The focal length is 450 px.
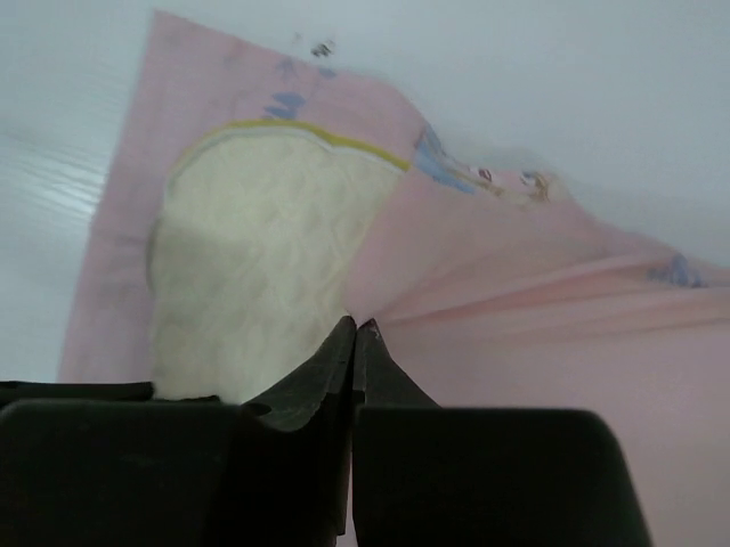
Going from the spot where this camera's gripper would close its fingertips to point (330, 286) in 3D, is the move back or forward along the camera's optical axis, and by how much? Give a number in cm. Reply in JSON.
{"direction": "forward", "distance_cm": 7.4}

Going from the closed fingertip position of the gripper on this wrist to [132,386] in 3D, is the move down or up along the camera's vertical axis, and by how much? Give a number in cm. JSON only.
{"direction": "down", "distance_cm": 3.3}

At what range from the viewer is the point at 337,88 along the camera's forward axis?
0.855 feet

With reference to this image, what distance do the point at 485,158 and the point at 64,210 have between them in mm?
249

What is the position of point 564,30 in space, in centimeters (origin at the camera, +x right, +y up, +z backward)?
(12.4, 14.8, -27.7)

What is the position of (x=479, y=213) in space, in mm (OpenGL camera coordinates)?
(63, 29, -249)

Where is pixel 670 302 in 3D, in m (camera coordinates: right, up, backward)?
(0.183, -0.022, -0.265)

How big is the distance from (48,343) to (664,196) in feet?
1.293

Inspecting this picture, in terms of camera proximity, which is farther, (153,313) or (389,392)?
(153,313)

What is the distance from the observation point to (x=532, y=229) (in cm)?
25.5

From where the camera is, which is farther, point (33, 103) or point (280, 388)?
point (33, 103)

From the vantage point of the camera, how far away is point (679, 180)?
11.56 inches

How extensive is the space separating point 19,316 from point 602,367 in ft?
1.120

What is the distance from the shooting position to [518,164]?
0.280 metres

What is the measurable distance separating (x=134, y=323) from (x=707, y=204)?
0.372 m

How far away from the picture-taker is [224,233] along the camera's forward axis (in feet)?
0.745

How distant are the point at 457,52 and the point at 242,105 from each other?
134 millimetres

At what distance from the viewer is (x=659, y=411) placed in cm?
26.7

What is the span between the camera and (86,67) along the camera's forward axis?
0.252 meters

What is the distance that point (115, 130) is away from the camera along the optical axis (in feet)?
0.843

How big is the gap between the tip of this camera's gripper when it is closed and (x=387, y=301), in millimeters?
87

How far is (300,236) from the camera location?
22.4 centimetres

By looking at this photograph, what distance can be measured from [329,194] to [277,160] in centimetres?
3.3

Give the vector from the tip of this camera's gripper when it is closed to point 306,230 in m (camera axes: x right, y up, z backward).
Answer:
(-0.024, 0.037, -0.075)
